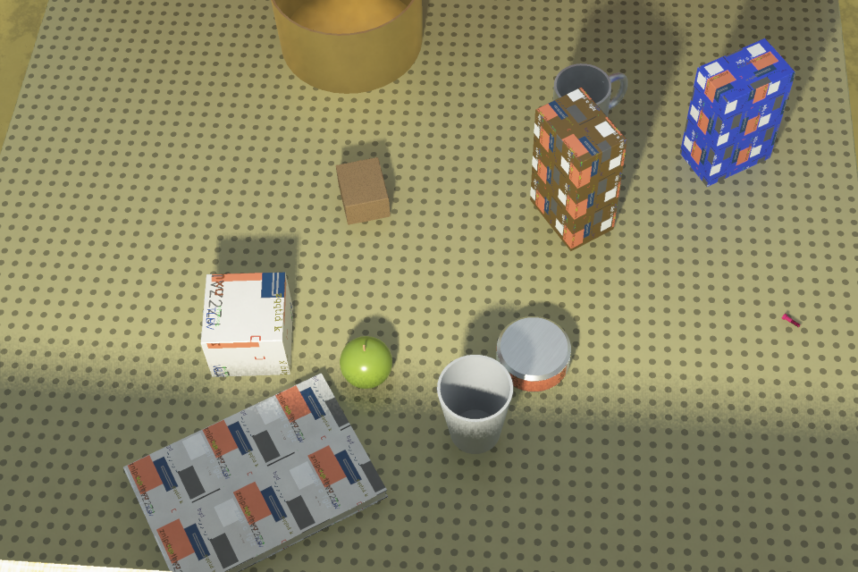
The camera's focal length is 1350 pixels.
how far past the box at <248, 324> is the spot at pixel <407, 48>, depth-wise
A rough figure will do. Tell me briefly.
=> by 0.3 m
Tell me how far it is between the book at <256, 482> and the box at <248, 324>. A rough figure will do. Answer in a sentence.
=> The distance is about 0.2 m.
need distance the cup at <475, 399> to the spot at pixel <676, 3>
A rough figure will do. Answer in a sentence.
=> My estimate is 0.7 m.
If you measured from the camera, would the spot at pixel <566, 559> or the spot at pixel <676, 3> be closer? Answer in a sentence.
=> The spot at pixel <566, 559> sits closer.
